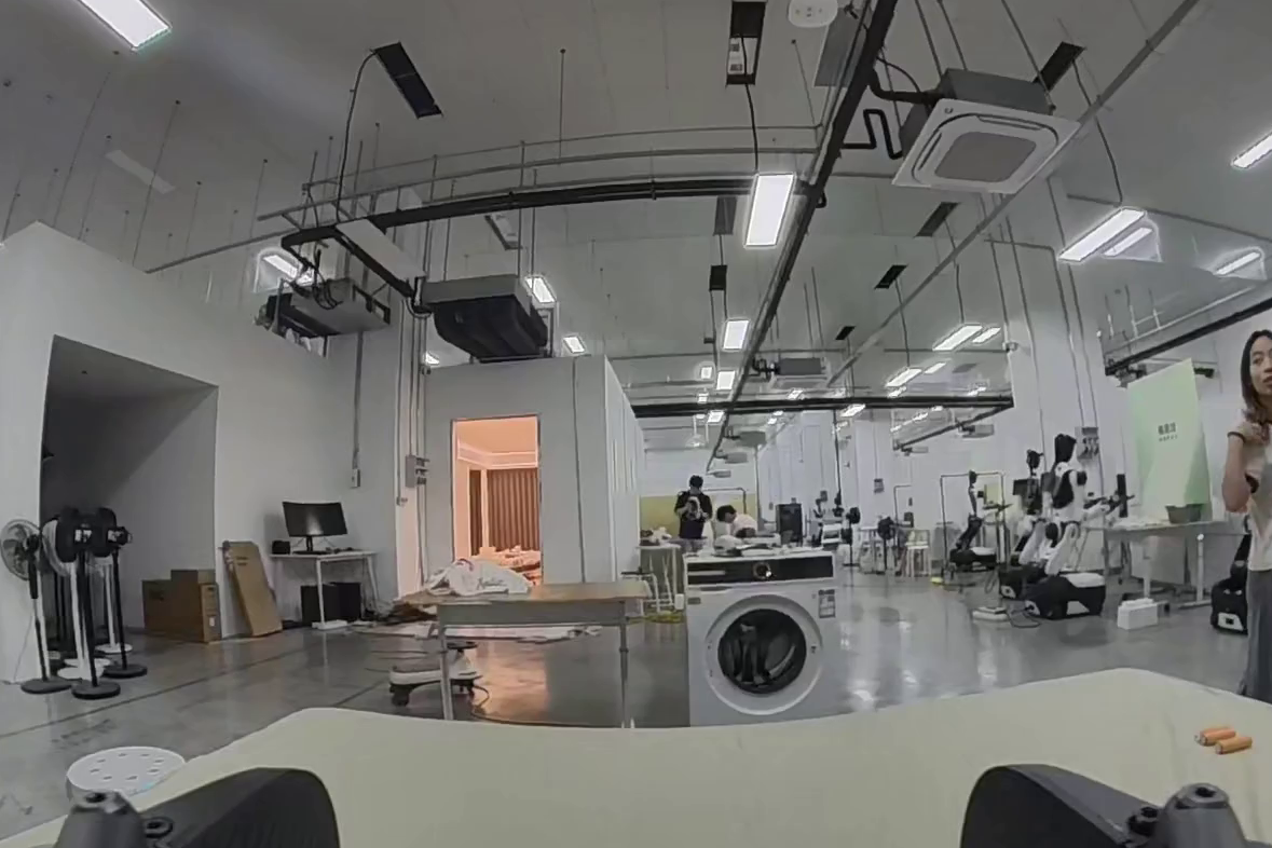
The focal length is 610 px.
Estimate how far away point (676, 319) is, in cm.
1002.1
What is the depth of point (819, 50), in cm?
481.6
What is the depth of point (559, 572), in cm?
732.1
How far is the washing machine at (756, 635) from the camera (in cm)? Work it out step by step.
Actual span ~ 58.5 cm
Opposite edges: (687, 637), (834, 634)
Span in the image = sqrt((834 - 687)**2 + (637 - 634)**2) = 147 px
Depth = focal length * actual span / span in the image = 610 * 58.5 / 147 = 242.8 cm
